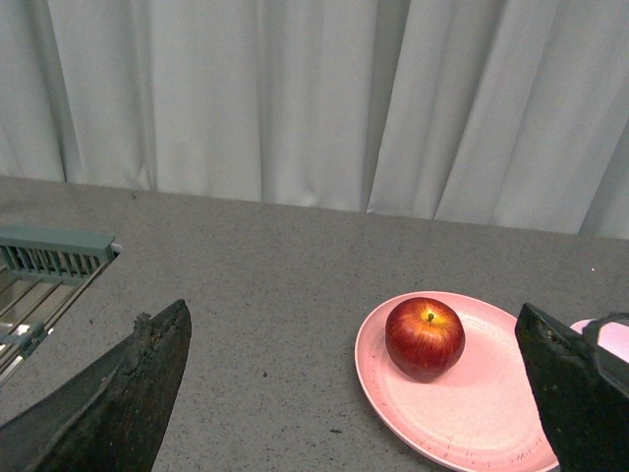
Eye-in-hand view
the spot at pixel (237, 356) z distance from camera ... 17.3 inches.
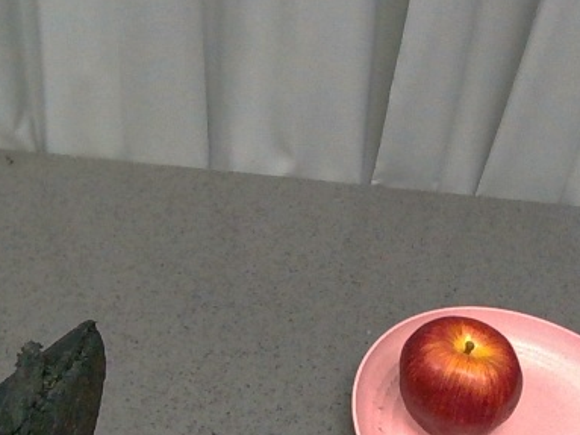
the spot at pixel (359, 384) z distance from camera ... 16.7 inches.
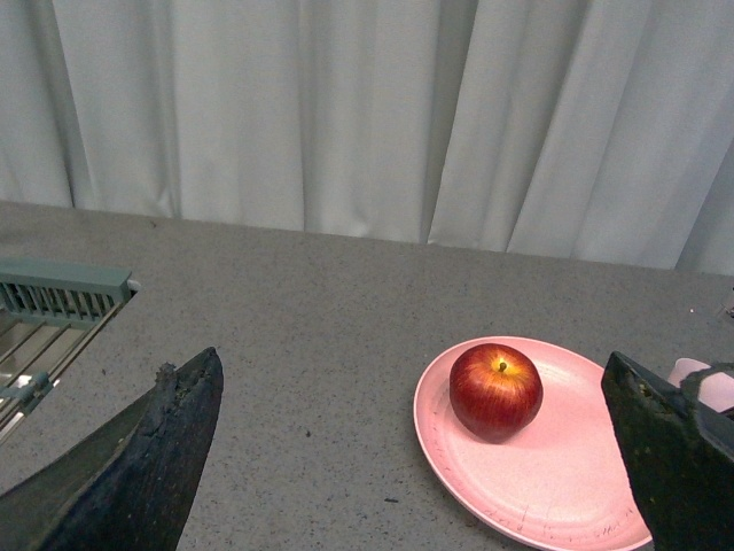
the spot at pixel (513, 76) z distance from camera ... 23.1 inches.
